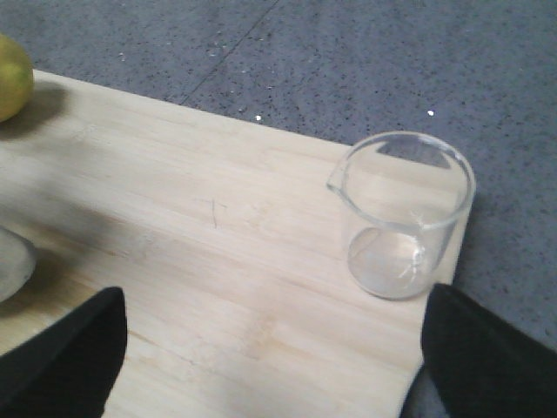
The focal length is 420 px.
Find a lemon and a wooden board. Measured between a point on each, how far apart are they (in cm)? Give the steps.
Lemon: at (16, 67), depth ≈ 27.5 cm
Wooden board: at (204, 212), depth ≈ 23.3 cm
Offset across the image ≈ 15.7 cm
Depth offset = 27.5 - 23.3 = 4.2 cm
Straight-line distance = √(offset across the image² + depth offset²) = √(15.7² + 4.2²) = 16.3 cm
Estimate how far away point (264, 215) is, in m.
0.227
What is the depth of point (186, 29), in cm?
39.8
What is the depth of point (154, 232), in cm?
22.7
